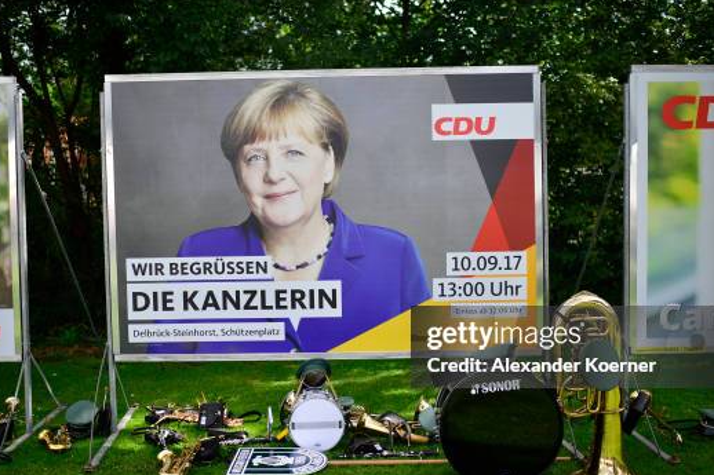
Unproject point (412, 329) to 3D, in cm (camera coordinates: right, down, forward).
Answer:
(49, 81, 761)

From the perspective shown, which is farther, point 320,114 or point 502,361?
point 320,114

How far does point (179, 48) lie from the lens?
12.0 m

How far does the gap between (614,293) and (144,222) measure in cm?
782

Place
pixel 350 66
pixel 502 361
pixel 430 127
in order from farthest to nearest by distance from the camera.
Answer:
pixel 350 66
pixel 430 127
pixel 502 361

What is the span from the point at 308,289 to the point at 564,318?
2242 mm

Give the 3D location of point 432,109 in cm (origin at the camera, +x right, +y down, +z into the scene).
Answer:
(63, -108, 739)

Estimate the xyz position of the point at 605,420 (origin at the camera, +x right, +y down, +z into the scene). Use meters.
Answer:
(1.80, 1.33, 6.32)

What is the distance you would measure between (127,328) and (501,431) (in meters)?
3.37

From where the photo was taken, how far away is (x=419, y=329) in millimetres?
7608

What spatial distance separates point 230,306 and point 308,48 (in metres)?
6.69

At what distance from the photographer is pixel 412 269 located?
753 centimetres

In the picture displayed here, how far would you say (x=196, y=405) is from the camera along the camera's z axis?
8.78 m

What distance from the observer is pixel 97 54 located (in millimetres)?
13347

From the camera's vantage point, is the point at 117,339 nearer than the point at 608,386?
No

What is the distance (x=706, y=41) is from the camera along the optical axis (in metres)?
12.8

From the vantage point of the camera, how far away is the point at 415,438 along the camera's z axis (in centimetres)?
745

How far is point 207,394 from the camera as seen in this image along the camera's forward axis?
30.6ft

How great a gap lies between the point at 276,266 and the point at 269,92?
148cm

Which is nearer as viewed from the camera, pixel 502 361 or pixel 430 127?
pixel 502 361

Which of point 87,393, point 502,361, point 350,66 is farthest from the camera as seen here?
point 350,66

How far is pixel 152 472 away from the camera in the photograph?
6.84m

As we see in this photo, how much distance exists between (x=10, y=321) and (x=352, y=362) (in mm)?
4493
